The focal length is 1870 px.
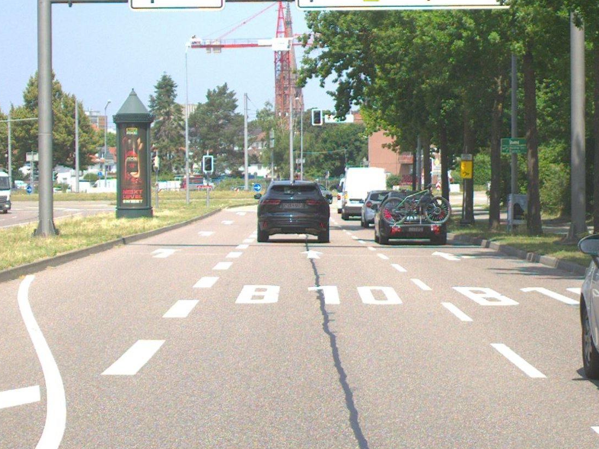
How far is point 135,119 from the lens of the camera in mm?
77630

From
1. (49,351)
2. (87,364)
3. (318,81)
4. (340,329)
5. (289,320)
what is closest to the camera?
(87,364)

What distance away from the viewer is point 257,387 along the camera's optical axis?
1378 cm

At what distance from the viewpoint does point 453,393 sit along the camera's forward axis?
1347 centimetres

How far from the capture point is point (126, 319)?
66.8ft

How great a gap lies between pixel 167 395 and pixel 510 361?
3.81 meters

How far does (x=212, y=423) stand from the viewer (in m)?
11.8

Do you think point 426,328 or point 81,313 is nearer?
point 426,328

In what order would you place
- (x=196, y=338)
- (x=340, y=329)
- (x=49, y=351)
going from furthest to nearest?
1. (x=340, y=329)
2. (x=196, y=338)
3. (x=49, y=351)

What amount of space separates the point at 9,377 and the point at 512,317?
26.5ft

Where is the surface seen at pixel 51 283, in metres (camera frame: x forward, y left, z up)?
(26.97, 3.56, -0.84)

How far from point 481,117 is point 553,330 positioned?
161 feet

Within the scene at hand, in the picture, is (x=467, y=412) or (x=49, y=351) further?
(x=49, y=351)

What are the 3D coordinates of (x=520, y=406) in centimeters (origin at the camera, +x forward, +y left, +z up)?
(1255, -148, -122)

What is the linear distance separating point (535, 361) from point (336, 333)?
3185mm

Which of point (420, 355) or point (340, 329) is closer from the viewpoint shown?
point (420, 355)

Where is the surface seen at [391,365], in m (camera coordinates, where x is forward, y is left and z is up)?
(15.68, -0.77, -1.17)

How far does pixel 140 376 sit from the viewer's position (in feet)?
47.6

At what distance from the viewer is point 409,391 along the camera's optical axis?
44.7ft

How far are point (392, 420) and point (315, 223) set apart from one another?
36658 mm

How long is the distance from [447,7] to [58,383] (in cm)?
3027

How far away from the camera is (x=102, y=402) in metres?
12.9

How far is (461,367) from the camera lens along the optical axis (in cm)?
1533
